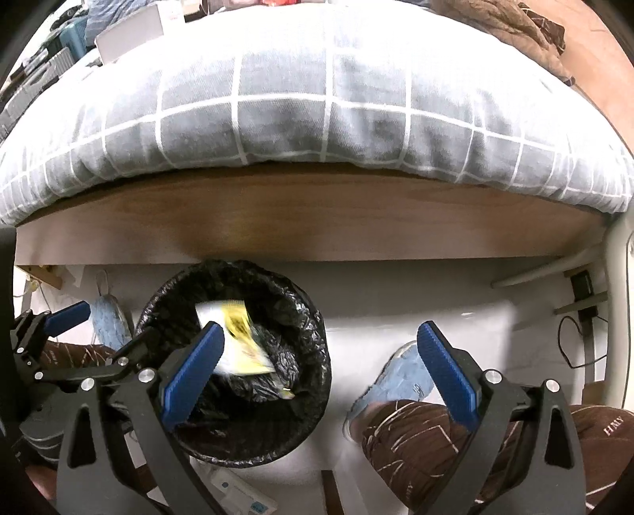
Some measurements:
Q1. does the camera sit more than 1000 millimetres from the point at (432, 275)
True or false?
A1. false

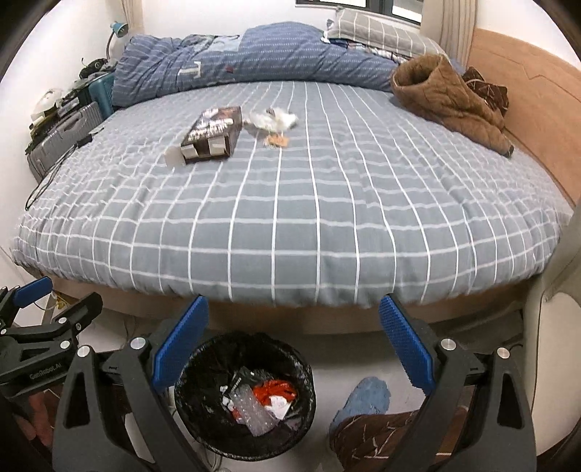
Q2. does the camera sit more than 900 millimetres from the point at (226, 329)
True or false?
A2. false

